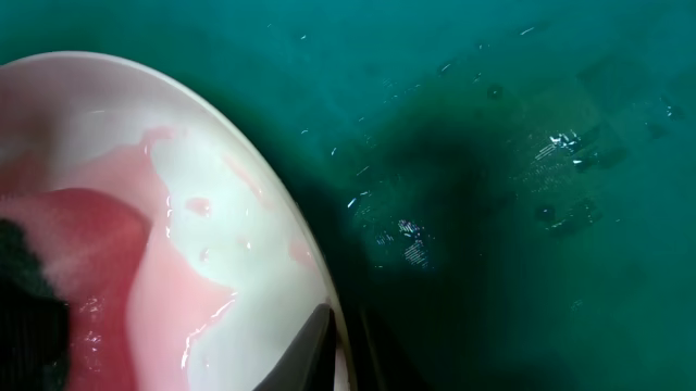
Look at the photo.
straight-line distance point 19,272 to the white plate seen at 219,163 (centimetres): 9
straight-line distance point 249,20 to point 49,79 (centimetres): 8
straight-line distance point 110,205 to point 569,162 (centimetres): 14
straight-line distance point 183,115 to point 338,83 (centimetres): 5
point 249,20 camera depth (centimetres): 10
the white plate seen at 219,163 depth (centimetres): 11
